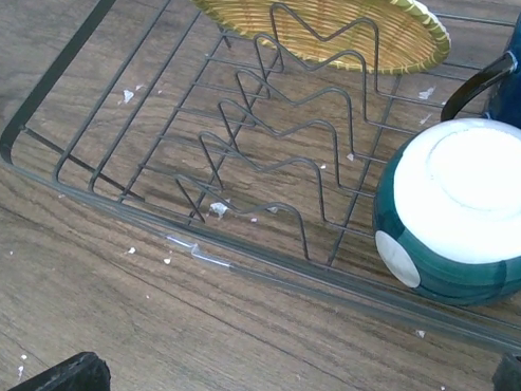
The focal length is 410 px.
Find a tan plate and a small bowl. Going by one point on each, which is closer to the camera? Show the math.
Tan plate: pixel (237, 2), depth ~ 28.9 cm
Small bowl: pixel (473, 209), depth ~ 20.9 cm
Comparison: 20.9 < 28.9
Answer: small bowl
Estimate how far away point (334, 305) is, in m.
0.29
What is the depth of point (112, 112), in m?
0.39
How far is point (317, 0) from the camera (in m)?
0.27
